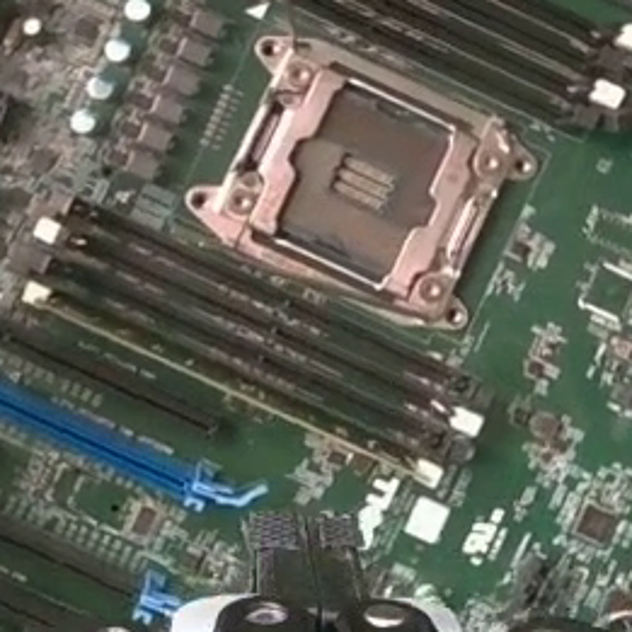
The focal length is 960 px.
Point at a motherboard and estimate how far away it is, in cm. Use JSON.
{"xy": [282, 209], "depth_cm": 31.8}
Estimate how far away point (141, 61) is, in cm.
32.1
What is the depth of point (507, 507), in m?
0.32
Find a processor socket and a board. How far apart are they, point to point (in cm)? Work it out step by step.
Processor socket: at (362, 185), depth ≈ 32.1 cm
Board: at (613, 299), depth ≈ 32.4 cm
Offset in the image plane ≈ 9.5 cm
Depth offset = 32.4 - 32.1 = 0.3 cm
Distance = √(offset in the image plane² + depth offset²) = √(9.5² + 0.3²) = 9.5 cm
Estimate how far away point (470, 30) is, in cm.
32.1
